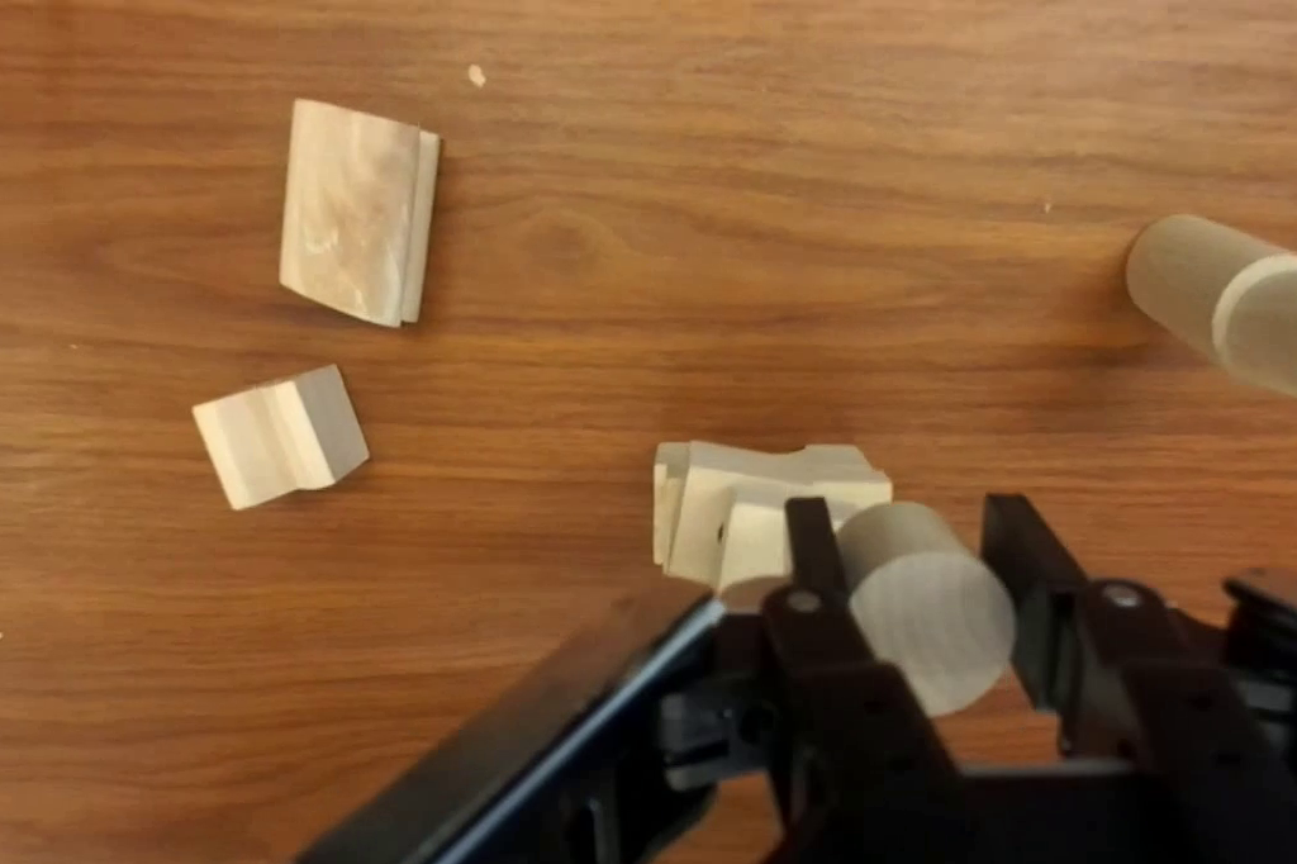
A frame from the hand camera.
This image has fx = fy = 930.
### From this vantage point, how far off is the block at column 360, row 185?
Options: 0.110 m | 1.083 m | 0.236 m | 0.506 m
0.236 m

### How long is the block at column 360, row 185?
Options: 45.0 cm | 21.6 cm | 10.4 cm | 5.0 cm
5.0 cm

